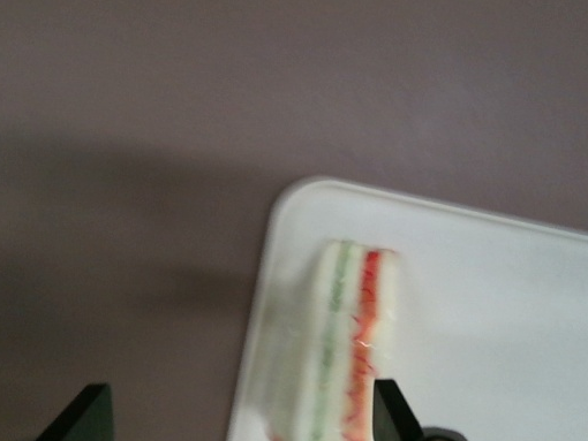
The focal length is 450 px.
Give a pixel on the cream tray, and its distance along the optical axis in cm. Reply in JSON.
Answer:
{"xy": [510, 334], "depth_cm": 31.9}

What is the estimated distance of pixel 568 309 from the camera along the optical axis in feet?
1.040

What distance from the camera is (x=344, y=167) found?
0.991 feet

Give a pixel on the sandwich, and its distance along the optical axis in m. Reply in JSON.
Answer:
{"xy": [344, 357], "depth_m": 0.272}

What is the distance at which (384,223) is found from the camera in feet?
1.005

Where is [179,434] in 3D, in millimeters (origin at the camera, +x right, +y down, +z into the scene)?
(-86, 161, 331)

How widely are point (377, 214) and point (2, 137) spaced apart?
252 mm

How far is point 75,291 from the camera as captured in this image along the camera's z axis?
313mm

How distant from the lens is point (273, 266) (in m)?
0.309

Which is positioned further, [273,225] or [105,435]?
[273,225]

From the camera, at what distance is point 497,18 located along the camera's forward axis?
289 millimetres

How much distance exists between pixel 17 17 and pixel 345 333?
0.933 feet

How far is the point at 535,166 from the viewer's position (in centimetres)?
30.3

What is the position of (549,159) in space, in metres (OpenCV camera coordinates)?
(0.175, -0.042, 0.303)

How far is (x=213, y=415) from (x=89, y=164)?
20.0 cm

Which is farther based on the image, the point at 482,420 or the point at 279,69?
the point at 482,420

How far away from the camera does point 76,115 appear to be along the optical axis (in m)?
0.296

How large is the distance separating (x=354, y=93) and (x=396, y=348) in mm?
181

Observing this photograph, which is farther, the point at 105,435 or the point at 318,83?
the point at 318,83
